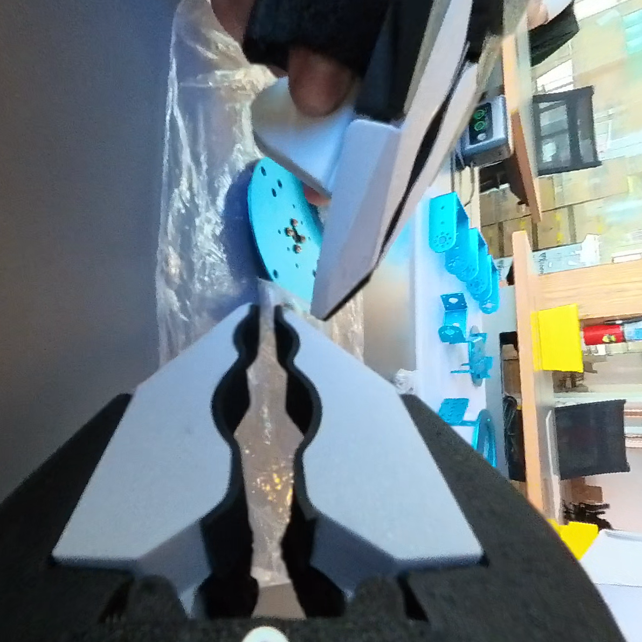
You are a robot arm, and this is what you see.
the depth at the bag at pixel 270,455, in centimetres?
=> Around 19.7 centimetres
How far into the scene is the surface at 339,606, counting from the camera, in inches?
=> Around 7.5 inches
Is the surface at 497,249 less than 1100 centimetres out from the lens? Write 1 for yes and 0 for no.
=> 1
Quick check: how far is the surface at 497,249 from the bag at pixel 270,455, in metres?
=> Around 4.591 metres
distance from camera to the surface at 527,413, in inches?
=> Around 46.8 inches
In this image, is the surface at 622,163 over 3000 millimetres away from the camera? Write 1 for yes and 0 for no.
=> 1
